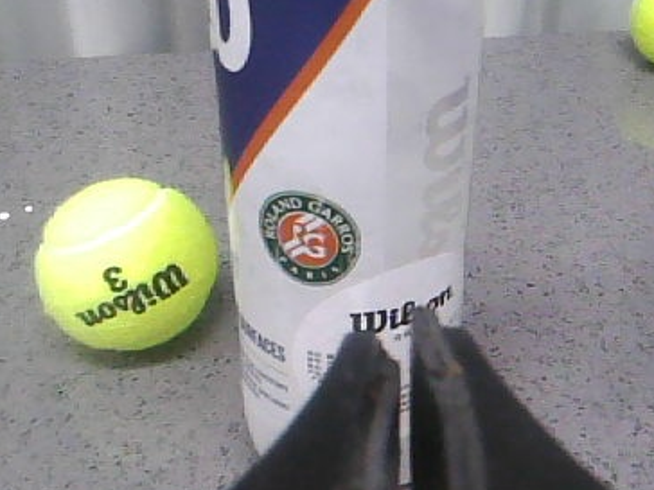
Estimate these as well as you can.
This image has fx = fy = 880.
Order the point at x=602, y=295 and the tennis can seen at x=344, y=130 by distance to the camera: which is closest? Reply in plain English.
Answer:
It's the tennis can seen at x=344, y=130.
